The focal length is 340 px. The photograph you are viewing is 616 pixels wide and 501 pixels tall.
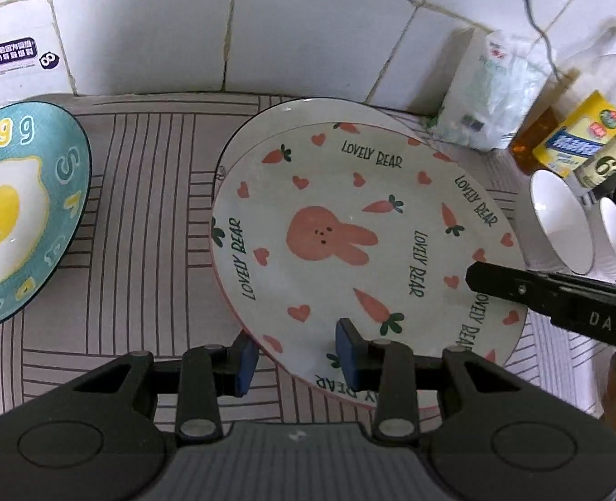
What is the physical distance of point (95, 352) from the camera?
0.184 metres

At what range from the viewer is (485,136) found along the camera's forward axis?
314mm

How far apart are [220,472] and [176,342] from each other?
17.1cm

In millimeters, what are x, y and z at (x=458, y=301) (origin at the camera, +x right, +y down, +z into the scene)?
(92, 30, 190)

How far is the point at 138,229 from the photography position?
8.78 inches

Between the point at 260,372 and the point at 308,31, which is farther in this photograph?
the point at 308,31

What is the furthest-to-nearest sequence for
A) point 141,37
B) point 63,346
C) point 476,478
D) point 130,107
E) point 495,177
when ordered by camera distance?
point 495,177 → point 130,107 → point 141,37 → point 63,346 → point 476,478

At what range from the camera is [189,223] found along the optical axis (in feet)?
0.773

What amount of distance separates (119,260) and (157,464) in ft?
0.647

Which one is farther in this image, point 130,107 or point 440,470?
point 130,107

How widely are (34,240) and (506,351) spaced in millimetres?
330

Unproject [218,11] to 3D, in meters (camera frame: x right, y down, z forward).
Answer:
(-0.069, -0.192, 0.214)

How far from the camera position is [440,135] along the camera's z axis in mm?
340

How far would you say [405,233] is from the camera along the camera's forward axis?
0.207m

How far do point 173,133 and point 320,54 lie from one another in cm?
15.0

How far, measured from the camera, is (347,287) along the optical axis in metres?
0.185

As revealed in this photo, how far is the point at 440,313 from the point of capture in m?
0.186

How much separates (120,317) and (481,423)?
8.45 inches

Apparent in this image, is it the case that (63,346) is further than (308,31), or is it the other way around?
(308,31)

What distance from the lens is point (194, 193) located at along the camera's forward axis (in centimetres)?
24.6

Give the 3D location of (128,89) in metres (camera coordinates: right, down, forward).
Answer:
(-0.169, -0.156, 0.263)

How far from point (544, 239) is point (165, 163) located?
34.0 centimetres

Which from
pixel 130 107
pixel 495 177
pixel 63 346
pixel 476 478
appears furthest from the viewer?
pixel 495 177
